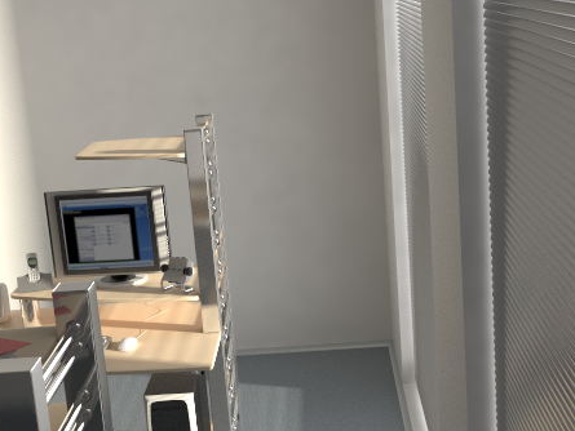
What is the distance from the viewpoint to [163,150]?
15.1ft

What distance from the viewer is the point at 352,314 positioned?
6.57m

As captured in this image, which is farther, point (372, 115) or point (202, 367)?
point (372, 115)

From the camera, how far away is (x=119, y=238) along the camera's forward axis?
4.83 metres

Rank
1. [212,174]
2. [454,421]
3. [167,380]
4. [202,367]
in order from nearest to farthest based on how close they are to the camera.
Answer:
[454,421] → [202,367] → [167,380] → [212,174]

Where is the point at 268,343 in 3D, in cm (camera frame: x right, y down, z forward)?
(-11, 75, 662)

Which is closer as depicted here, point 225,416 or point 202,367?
point 202,367

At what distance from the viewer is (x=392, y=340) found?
6.59 meters

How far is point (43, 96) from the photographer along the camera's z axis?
6.35 metres

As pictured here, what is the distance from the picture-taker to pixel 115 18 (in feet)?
20.5

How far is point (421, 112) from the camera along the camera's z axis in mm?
4406

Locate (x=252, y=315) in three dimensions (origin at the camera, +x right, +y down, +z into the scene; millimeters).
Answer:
(-202, 579, 6585)

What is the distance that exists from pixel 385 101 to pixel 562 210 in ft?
12.7

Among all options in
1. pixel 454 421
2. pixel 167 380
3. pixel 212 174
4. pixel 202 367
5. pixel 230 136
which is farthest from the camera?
pixel 230 136

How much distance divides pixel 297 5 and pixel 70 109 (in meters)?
1.37

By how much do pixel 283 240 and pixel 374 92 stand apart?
97 centimetres

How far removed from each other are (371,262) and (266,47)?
4.40 feet

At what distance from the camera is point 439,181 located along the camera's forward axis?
3.20 meters

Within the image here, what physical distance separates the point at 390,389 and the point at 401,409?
315mm

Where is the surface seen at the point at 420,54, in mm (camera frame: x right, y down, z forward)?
(495, -597, 4326)

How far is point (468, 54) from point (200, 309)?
2563 mm

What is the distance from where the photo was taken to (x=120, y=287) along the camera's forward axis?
191 inches

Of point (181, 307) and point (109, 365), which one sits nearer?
point (109, 365)
